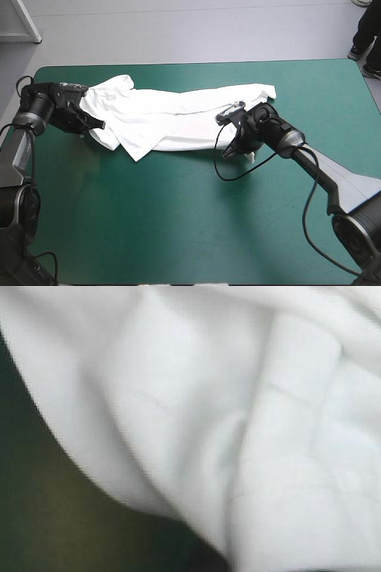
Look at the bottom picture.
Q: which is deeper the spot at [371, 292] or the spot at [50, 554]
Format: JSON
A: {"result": "spot at [50, 554]"}
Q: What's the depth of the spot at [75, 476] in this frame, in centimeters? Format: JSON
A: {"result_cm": 20.8}
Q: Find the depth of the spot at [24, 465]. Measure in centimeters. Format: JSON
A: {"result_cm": 21.1}
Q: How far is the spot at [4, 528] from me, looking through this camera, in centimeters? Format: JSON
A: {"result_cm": 21.4}
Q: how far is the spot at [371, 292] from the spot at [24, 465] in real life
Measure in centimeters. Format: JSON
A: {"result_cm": 13.9}
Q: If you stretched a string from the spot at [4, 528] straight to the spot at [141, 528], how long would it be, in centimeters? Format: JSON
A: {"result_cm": 5.2}
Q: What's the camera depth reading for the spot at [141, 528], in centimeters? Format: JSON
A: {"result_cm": 20.6}
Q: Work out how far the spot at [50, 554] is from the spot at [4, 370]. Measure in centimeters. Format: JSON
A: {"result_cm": 7.1}
